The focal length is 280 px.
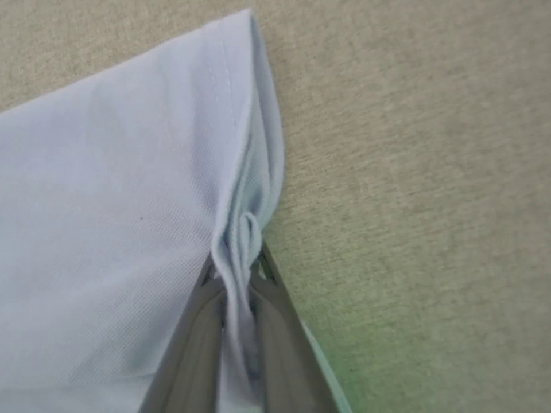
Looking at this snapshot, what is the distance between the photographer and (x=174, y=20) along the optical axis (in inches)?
4.49

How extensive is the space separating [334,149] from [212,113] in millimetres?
46

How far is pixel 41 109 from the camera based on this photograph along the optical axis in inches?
4.17

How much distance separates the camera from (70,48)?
0.117m

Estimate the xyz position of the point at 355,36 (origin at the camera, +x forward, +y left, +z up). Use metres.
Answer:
(0.108, -0.029, 0.063)

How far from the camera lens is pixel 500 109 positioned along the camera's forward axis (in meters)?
0.103

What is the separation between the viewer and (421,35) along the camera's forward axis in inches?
4.20

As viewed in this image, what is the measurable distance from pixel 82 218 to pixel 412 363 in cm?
13.2

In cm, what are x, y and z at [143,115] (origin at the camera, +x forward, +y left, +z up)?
(10.7, 5.3, 3.7)

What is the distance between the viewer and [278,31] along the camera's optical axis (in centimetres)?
11.0

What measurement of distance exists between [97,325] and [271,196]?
8.0cm

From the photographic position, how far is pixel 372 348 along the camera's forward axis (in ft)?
0.328

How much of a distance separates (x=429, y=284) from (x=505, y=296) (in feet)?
0.079

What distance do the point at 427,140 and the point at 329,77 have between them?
0.041 m

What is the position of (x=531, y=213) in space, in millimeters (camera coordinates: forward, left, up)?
(100, -83, -2)

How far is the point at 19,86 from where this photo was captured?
11.6cm

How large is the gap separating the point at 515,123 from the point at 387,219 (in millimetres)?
54

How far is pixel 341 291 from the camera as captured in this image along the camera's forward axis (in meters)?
0.101
